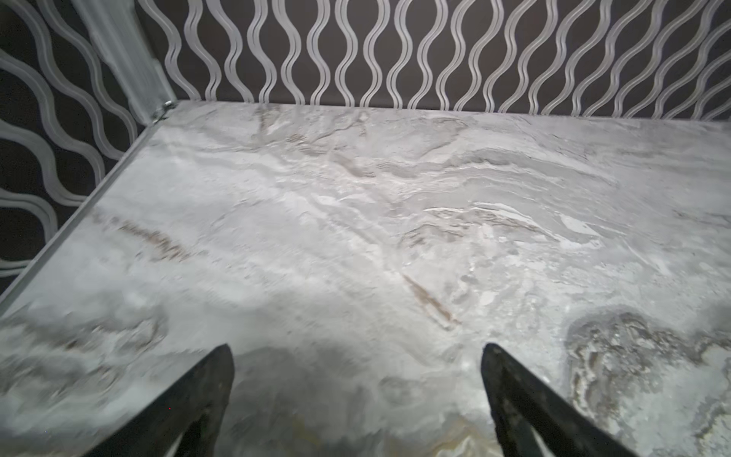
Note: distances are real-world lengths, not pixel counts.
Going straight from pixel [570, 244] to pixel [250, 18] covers 464 mm.
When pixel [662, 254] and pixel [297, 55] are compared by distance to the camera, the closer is pixel [662, 254].
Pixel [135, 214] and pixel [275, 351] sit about 184 mm from each other.
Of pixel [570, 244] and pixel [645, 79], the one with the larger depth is pixel [645, 79].
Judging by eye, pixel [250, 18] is 353 mm from the camera.
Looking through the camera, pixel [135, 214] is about 233 mm away.
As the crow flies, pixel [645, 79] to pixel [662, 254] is 368 mm.
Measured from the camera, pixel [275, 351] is 168 mm away.
